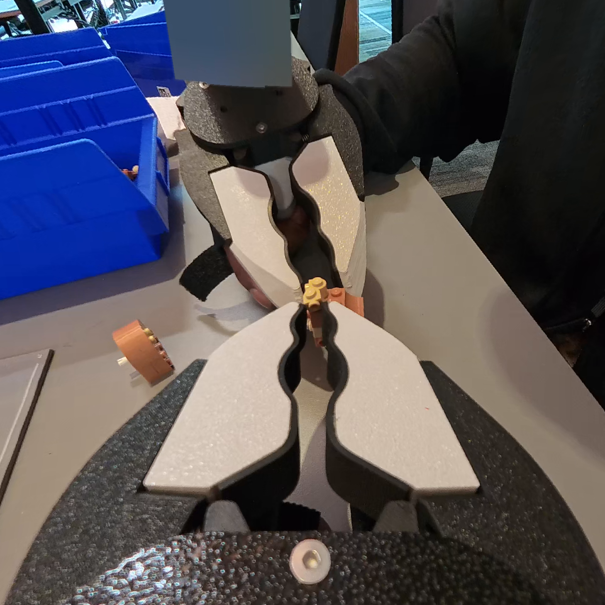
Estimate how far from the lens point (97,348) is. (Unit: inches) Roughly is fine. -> 9 inches
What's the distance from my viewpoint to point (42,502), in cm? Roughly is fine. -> 17 centimeters
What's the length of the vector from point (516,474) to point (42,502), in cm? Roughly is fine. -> 22 centimeters
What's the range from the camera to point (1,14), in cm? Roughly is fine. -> 288 centimeters
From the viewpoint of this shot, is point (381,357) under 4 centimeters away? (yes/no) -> no
